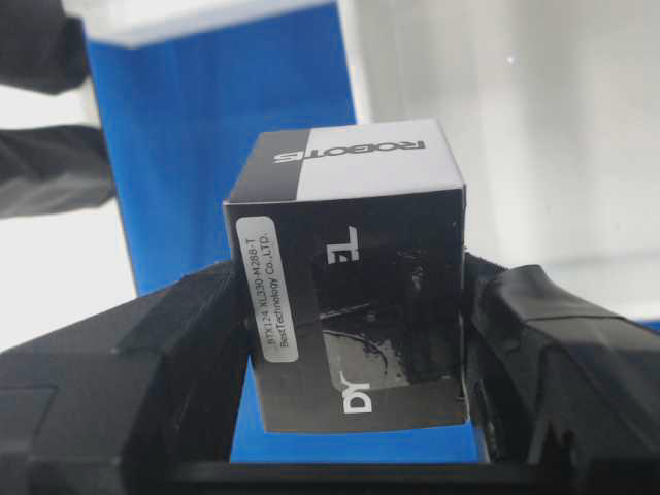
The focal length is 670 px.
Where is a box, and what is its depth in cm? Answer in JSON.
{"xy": [344, 217], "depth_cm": 13.1}
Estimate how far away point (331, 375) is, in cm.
15.0
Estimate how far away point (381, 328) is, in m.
0.14
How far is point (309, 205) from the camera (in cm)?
13.0
